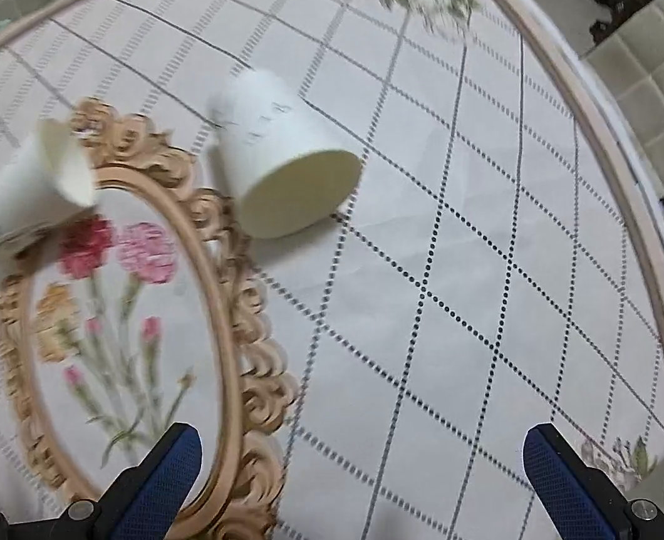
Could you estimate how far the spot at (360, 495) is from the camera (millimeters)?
Estimated at 204mm.
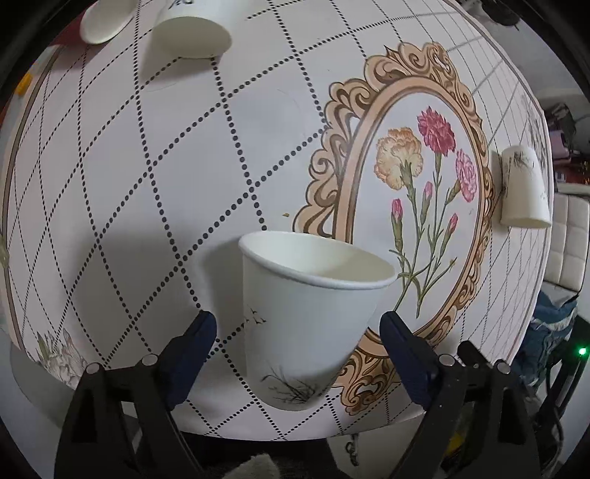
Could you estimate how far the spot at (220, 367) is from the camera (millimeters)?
Estimated at 132mm.
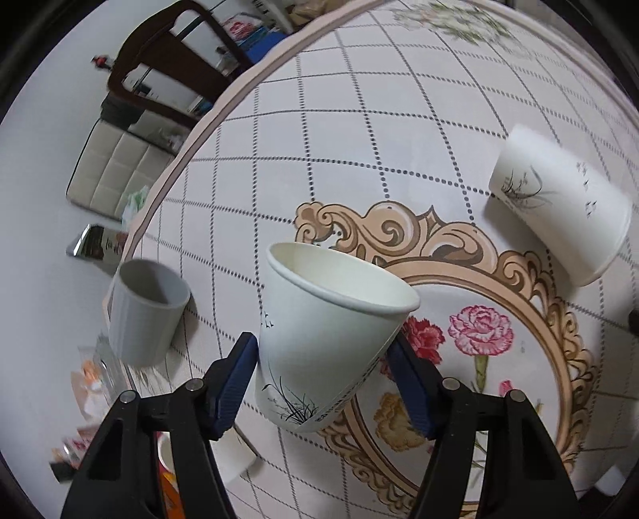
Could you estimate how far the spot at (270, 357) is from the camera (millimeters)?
Estimated at 105mm.
